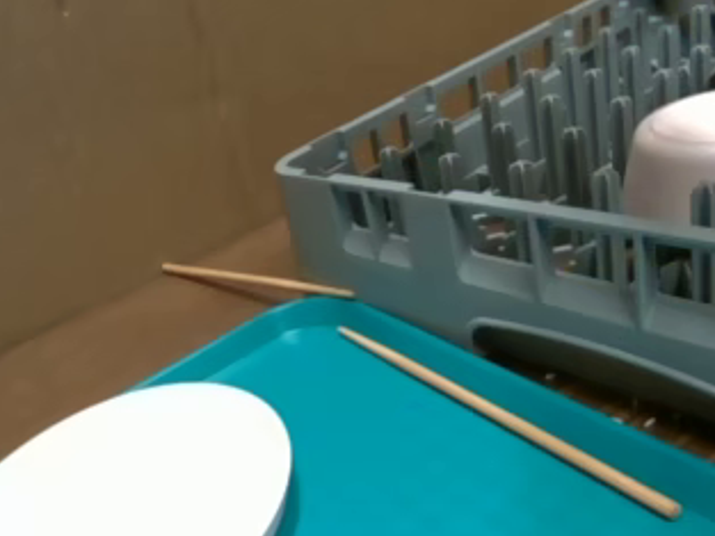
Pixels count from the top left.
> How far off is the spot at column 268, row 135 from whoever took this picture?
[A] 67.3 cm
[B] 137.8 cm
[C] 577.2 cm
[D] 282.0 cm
[A] 67.3 cm
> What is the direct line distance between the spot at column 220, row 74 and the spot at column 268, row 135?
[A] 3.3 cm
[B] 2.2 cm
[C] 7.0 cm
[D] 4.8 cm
[C] 7.0 cm
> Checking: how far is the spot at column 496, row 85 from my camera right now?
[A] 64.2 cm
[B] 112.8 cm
[A] 64.2 cm
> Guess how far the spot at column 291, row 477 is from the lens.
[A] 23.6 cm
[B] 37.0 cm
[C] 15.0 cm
[B] 37.0 cm
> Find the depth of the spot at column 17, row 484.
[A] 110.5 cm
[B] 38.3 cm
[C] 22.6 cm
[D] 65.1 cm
[B] 38.3 cm
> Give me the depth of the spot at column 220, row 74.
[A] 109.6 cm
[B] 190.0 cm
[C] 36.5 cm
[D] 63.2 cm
[D] 63.2 cm
